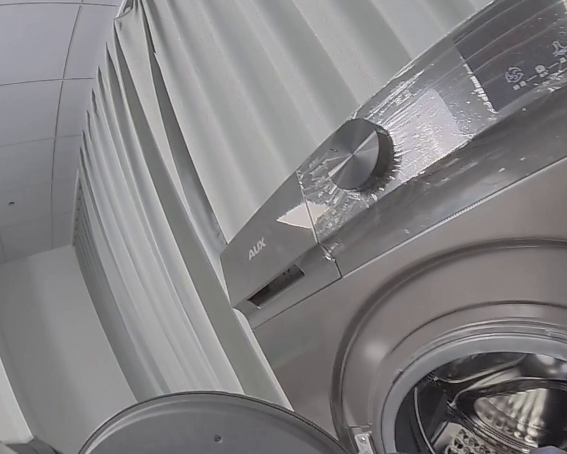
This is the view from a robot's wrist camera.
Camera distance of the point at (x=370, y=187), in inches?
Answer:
Somewhere near 10.5 inches.
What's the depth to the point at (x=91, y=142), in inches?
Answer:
93.4 inches, roughly.
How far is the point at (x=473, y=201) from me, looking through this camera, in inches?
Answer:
Maybe 8.3 inches.
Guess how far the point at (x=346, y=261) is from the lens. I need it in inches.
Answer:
About 12.2 inches from the camera.
